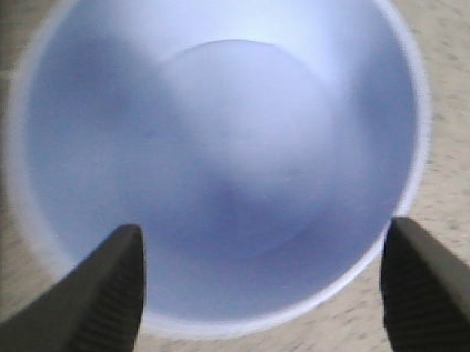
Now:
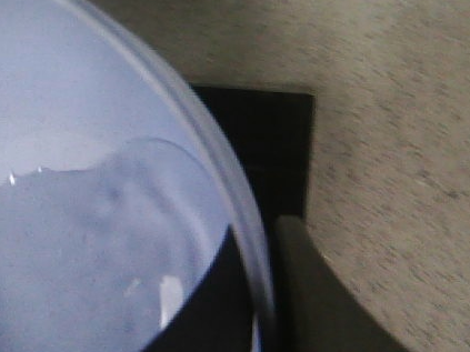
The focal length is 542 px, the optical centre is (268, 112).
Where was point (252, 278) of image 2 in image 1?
on the gripper
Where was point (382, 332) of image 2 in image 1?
on the gripper
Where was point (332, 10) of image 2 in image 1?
out of view
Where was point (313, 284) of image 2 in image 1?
on the gripper
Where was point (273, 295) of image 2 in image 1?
on the gripper
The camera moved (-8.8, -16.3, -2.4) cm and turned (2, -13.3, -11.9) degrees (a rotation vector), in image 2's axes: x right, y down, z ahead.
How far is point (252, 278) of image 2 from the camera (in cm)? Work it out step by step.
Match in image 1: it moves with the camera, so can't triangulate
Estimated depth ≈ 9.0 cm
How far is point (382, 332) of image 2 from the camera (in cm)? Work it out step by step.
Match in image 1: it moves with the camera, so can't triangulate
Estimated depth ≈ 7.4 cm
